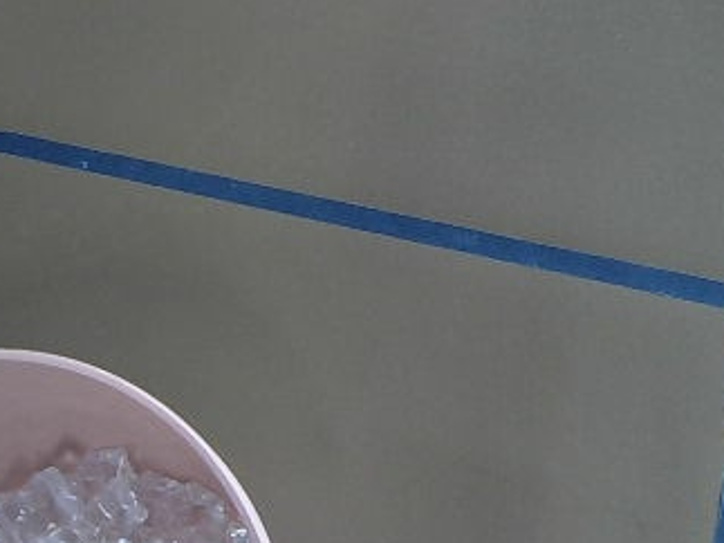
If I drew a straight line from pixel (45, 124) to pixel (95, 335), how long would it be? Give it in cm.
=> 9.7 cm
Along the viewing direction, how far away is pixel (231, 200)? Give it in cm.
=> 44.2 cm
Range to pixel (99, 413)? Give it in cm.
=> 37.9 cm
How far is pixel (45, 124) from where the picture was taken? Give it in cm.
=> 45.9 cm
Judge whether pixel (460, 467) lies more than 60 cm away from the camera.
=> no
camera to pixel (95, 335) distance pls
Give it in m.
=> 0.441 m
